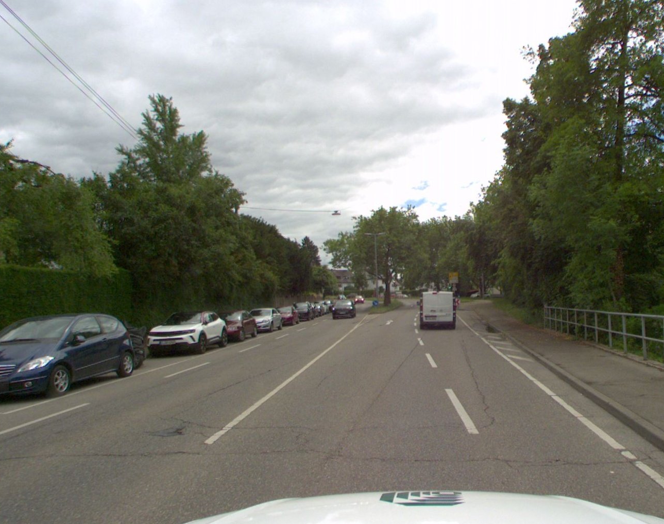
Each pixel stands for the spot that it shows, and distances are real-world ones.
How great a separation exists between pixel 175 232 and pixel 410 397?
1619cm

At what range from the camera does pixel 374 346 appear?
16.5 meters

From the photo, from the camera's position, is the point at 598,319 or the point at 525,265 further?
the point at 525,265

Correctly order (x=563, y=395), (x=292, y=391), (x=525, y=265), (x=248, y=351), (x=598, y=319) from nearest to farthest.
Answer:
(x=563, y=395)
(x=292, y=391)
(x=598, y=319)
(x=248, y=351)
(x=525, y=265)

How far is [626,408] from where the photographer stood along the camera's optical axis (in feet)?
18.9

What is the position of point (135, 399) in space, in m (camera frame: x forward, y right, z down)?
(9.07, -3.27, 2.36)

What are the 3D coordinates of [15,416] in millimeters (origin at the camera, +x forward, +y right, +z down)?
(8613, -4861, 2427)

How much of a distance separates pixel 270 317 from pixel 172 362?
47.9ft

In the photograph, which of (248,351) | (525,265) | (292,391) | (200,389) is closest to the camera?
(292,391)

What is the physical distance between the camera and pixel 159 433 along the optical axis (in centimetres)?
635

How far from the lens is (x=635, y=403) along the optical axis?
6.05 m

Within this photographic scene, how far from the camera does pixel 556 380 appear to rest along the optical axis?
8.84 meters

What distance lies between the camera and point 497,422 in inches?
237

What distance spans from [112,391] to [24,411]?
1.70 metres

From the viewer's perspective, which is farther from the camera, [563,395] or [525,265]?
[525,265]

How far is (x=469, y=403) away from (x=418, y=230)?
58.2 metres

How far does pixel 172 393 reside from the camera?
947 cm

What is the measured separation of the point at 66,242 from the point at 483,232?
79.7 ft

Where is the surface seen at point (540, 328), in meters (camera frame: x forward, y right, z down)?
(21.88, 9.78, 3.03)

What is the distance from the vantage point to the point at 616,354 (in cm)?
1114

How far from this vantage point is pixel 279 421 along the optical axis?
21.6ft

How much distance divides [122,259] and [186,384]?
1232 cm

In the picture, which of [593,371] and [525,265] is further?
[525,265]
